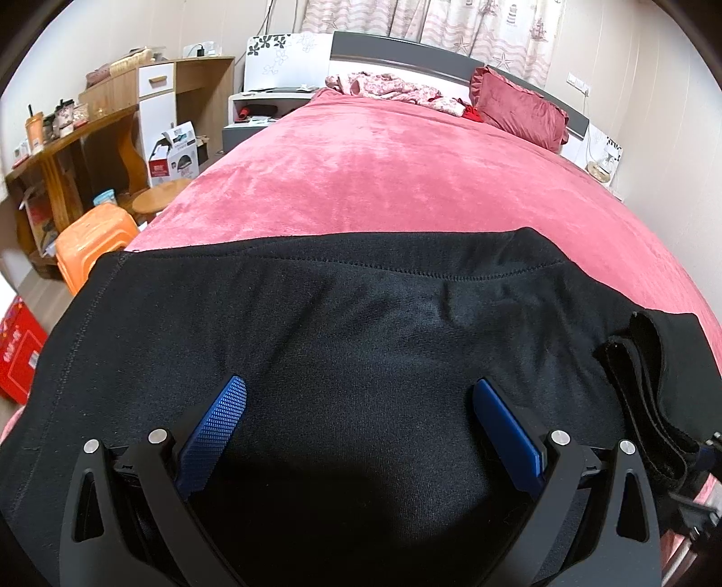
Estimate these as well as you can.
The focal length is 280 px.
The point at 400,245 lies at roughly 16 cm from the camera.
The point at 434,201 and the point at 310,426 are 23 cm apart.
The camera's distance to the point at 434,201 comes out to 25 cm.
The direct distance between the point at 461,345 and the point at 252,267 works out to 11 cm.
